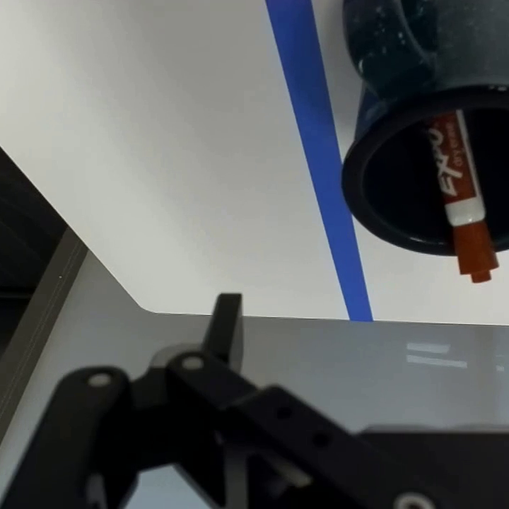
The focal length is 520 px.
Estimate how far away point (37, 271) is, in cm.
221.2
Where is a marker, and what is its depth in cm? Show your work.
Location: (449, 136)
Opposite edges: (444, 202), (480, 194)
Size in the image = sqrt((480 - 444)**2 + (202 - 194)**2) = 37 px
Physical size ~ 1.6 cm
Distance from the camera = focal length * physical size / size in the image = 520 * 1.6 / 37 = 22.5 cm
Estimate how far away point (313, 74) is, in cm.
29.6
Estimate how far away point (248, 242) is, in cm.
44.2
